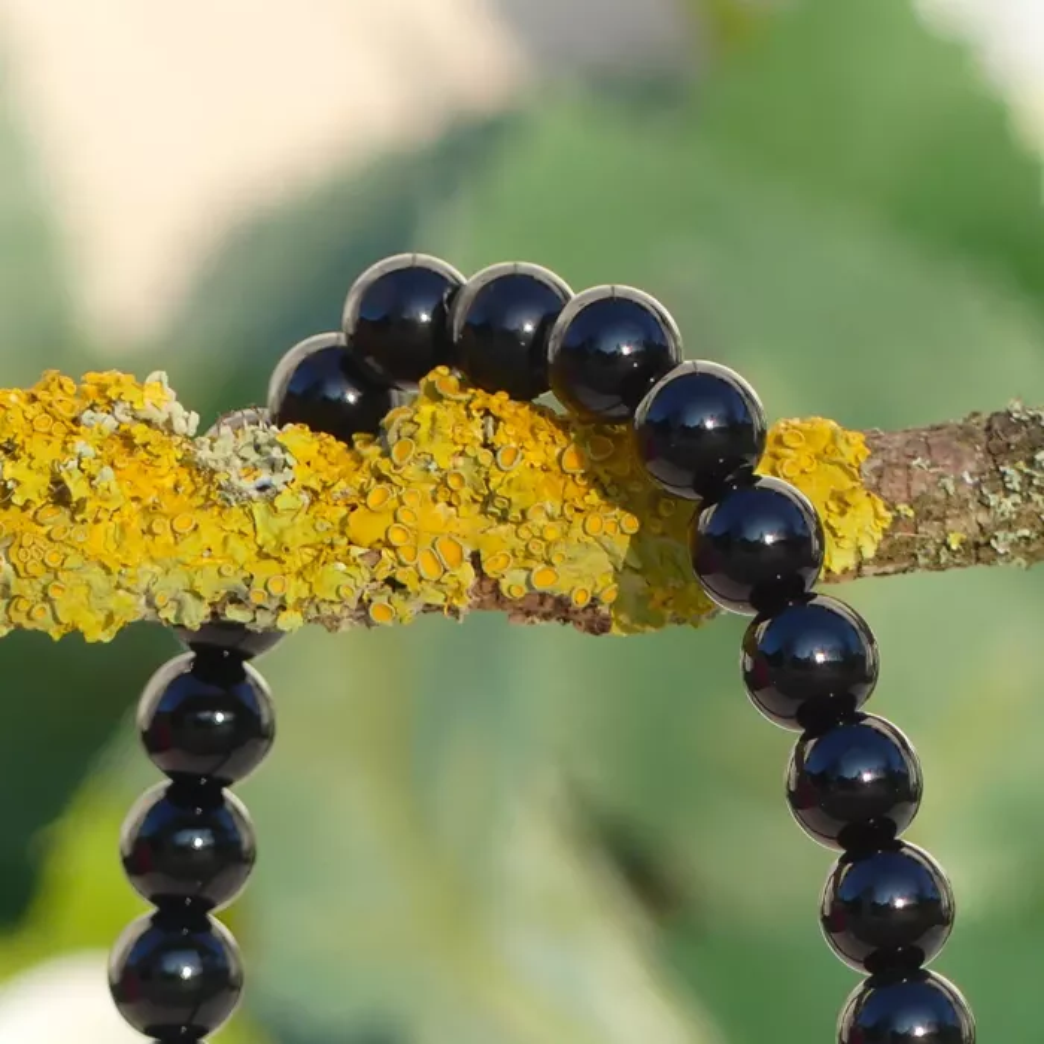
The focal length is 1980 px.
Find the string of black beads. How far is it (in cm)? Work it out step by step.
Location: (228, 727)
Opposite edges: (139, 1031), (384, 267)
Apparent span = √((384 - 139)² + (1031 - 267)²) = 802 px
Actual span ≈ 4.8 cm
Distance from the camera = focal length × actual span / apparent span = 1980 × 4.8 / 802 = 11.9 cm
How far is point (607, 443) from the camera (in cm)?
10.7
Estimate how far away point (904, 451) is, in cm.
10.9
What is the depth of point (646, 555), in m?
0.107
